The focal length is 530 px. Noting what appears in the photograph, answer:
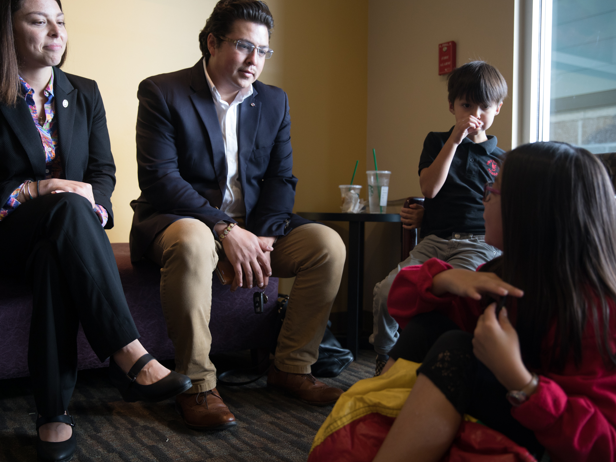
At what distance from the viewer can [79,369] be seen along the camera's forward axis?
1568 mm

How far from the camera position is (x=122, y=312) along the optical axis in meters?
1.18

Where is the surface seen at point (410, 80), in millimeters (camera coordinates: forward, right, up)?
(2451, 476, 701)

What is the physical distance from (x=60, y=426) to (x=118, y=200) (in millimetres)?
1188

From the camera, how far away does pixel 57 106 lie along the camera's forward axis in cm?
146

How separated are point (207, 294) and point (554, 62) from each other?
5.14ft

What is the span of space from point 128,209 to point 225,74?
0.85m

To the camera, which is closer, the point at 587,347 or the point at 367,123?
the point at 587,347

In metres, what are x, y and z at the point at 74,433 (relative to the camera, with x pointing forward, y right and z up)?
(1.16, -0.52, -0.45)

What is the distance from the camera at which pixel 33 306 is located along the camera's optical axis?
1.14 m

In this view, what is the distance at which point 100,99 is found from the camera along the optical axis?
1626 mm

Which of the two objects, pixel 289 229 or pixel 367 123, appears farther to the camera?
pixel 367 123

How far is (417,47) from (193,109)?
4.14 feet

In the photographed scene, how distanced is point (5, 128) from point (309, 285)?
948mm

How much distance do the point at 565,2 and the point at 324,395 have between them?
5.43 ft

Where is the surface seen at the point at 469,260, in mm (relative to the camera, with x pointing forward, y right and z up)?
(1479, 449, -82)

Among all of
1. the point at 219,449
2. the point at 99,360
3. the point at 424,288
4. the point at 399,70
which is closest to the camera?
the point at 424,288

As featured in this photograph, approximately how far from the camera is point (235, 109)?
5.59 feet

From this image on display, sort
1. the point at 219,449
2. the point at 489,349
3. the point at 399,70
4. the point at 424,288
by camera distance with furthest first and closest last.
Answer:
the point at 399,70, the point at 219,449, the point at 424,288, the point at 489,349

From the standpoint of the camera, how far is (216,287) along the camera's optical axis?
1.67 meters

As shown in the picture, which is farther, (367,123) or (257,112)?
(367,123)

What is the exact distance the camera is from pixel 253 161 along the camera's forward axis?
1.70 m

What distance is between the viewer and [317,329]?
5.29 ft
